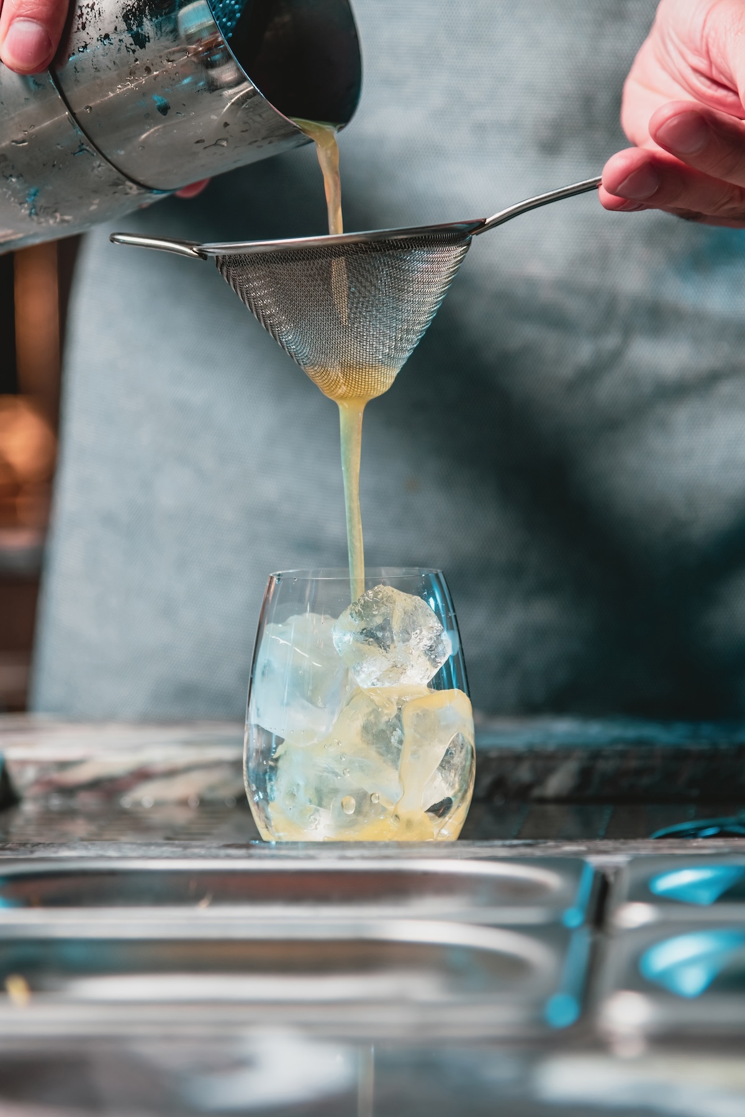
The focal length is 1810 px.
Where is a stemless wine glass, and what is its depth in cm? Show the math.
Position in the image: (359, 709)
Opposite edges: (347, 571), (361, 839)
Apparent span = √((361 − 347)² + (839 − 571)²) = 268 px
Physical span ≈ 8.9 cm
Depth = focal length × physical span / apparent span = 1810 × 8.9 / 268 = 60.1 cm
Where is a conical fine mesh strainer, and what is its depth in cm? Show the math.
Position in the image: (349, 293)
Opposite edges: (117, 242), (596, 185)
Apparent span = √((596 − 117)² + (242 − 185)²) = 482 px
Physical span ≈ 18.1 cm
Depth = focal length × physical span / apparent span = 1810 × 18.1 / 482 = 68.0 cm
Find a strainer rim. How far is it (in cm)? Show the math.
Position in the image: (338, 240)
Opposite edges: (197, 251), (485, 220)
Apparent span = √((485 − 197)² + (251 − 220)²) = 290 px
Physical span ≈ 10.3 cm
Depth = focal length × physical span / apparent span = 1810 × 10.3 / 290 = 64.3 cm
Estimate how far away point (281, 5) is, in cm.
70.3
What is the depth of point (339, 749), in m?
0.593
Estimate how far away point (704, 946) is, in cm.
44.8
